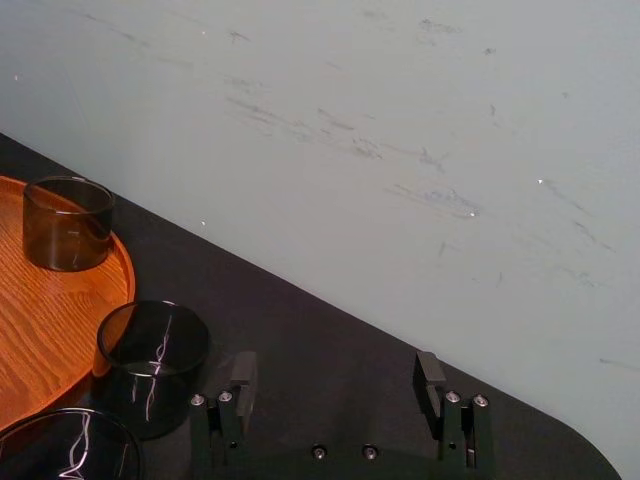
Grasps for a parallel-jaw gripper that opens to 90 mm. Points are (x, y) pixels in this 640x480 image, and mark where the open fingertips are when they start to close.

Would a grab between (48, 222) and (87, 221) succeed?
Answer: No

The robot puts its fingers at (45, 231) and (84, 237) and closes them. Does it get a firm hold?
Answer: No

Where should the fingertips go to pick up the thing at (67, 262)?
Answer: [[5, 217], [123, 227]]

